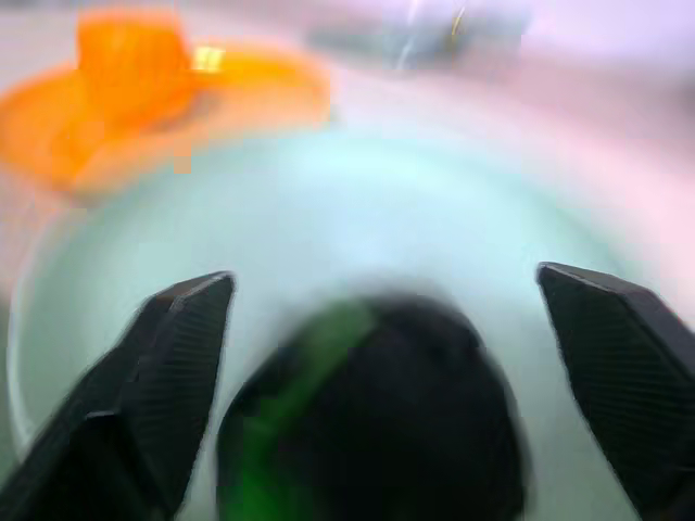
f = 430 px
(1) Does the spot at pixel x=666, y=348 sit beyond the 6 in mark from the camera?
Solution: No
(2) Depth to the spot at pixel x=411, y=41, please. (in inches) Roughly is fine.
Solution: Roughly 16 in.
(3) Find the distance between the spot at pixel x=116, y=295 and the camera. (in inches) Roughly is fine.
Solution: The depth is 6 in.
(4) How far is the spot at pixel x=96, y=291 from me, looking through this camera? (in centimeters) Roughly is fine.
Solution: Maybe 14 cm.
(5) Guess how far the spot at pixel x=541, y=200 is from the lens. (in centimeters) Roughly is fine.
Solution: Estimated at 17 cm.
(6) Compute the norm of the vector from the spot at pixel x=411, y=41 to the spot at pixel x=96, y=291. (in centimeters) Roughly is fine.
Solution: My estimate is 37 cm.
